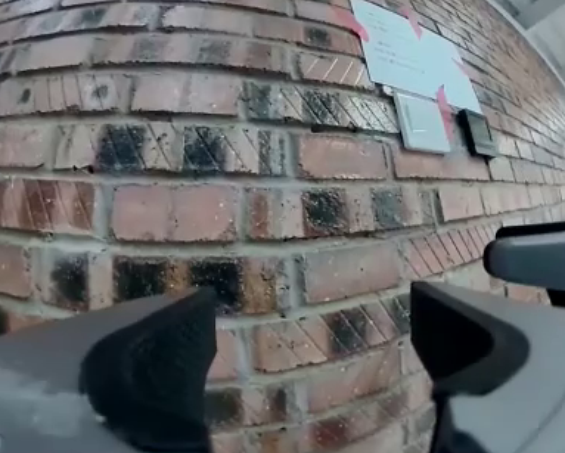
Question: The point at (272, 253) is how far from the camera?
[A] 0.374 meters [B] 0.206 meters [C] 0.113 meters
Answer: [B] 0.206 meters

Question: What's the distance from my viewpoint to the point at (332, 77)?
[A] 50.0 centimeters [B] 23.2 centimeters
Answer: [B] 23.2 centimeters

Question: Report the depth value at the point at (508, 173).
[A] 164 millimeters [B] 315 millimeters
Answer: [B] 315 millimeters

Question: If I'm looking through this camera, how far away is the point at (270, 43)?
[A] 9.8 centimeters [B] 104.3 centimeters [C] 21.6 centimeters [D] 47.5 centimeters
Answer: [C] 21.6 centimeters

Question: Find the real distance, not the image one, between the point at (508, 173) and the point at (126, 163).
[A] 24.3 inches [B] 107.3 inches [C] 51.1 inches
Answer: [A] 24.3 inches

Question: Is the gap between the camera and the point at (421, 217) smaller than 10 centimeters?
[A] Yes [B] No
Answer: [B] No

